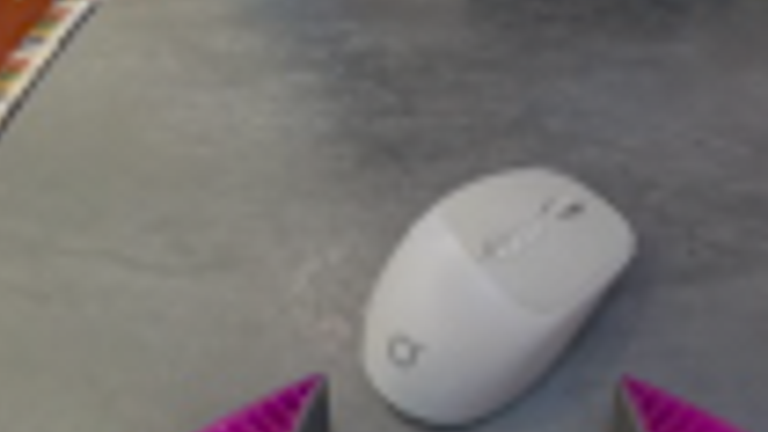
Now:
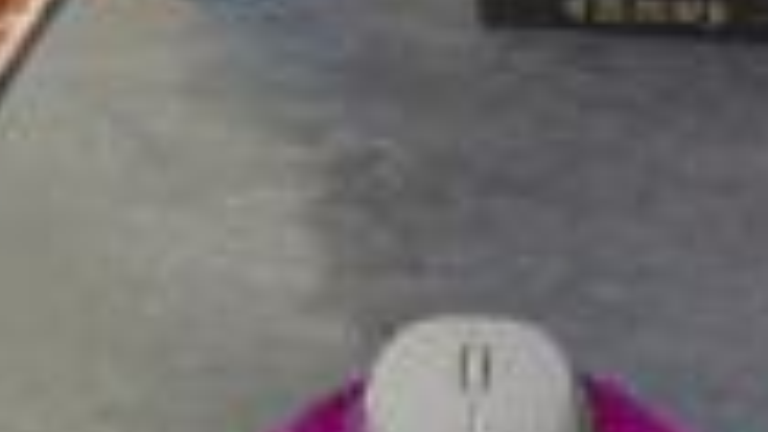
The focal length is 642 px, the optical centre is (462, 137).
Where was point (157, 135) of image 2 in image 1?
[211, 49]
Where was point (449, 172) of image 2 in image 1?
[437, 58]
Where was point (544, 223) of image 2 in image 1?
[506, 85]
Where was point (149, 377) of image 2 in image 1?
[199, 195]
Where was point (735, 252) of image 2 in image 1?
[651, 102]
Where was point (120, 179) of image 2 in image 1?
[180, 77]
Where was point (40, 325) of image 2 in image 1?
[104, 175]
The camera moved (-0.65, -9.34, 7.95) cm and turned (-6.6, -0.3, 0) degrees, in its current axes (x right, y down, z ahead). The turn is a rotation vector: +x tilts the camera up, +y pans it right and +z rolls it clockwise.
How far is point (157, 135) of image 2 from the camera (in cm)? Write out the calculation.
Match in image 1: (211, 49)
Lens distortion: too large to triangulate
Estimated depth ≈ 27.6 cm
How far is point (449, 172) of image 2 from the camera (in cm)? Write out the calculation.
Match in image 1: (437, 58)
Lens distortion: small
Corrected for the turn = (437, 58) rotated by (6.6, 0.3, 0) degrees = (440, -18)
Parallax in y = -18 - 172 = -190 px
Pixels from centre = -18 - 137 = -155 px
Depth = (focal length × move down - pixels from centre × move ahead) / parallax = (642 × (-9.34) - (-155) × 7.95) / (-190) = (-5996.28 - (-1232.25)) / (-190) = -4764.03 / (-190) = 25.1 cm
